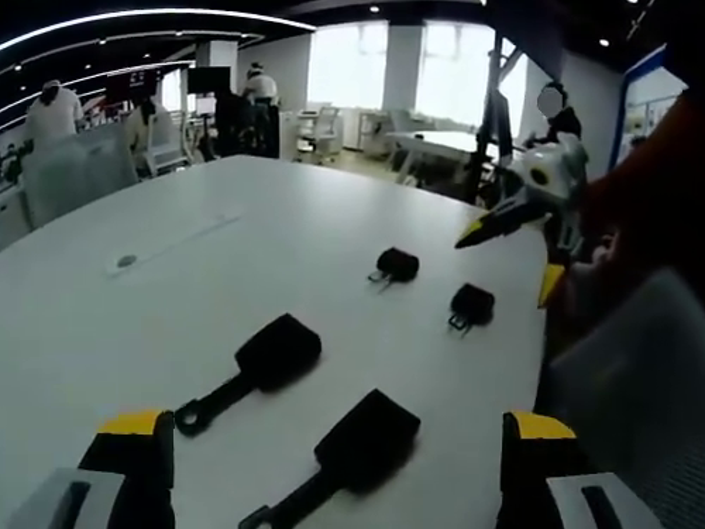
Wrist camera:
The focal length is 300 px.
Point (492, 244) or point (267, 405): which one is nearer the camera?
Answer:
point (267, 405)
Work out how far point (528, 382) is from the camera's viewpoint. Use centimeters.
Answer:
26.2cm
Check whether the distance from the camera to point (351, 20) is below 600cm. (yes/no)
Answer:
yes
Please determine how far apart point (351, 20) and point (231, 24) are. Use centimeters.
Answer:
233.2cm
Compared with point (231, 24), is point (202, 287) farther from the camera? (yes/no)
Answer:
no
